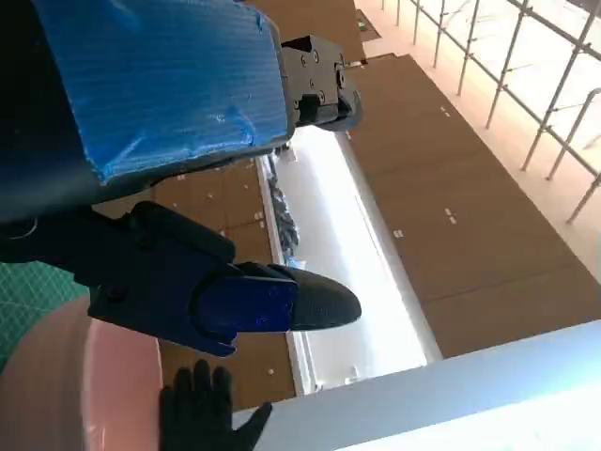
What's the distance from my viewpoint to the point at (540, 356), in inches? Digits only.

29

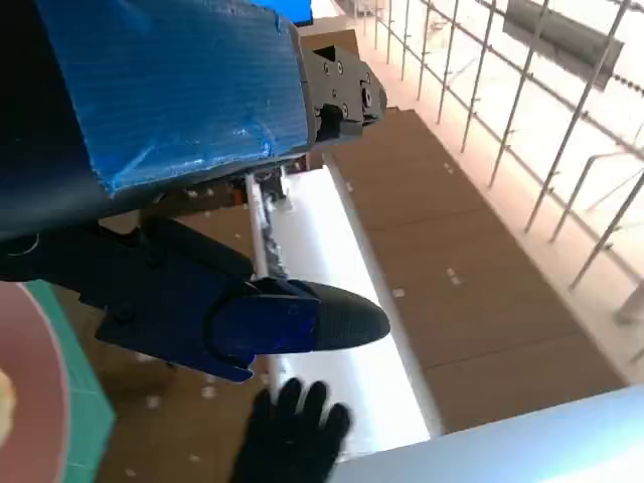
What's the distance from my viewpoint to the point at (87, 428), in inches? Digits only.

19

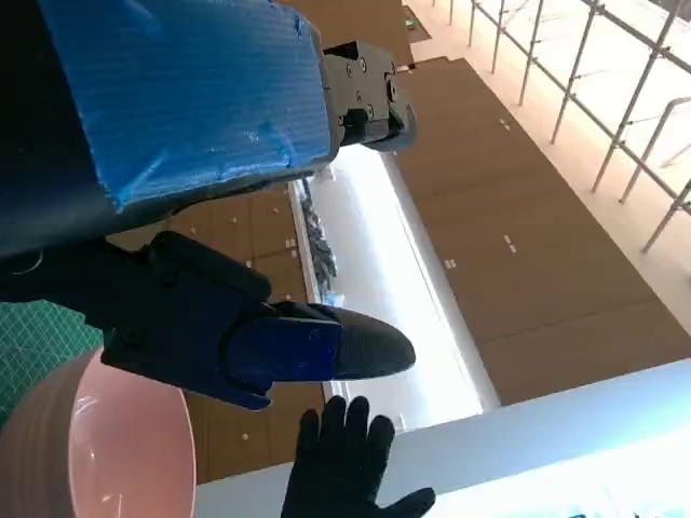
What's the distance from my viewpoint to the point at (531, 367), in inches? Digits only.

52

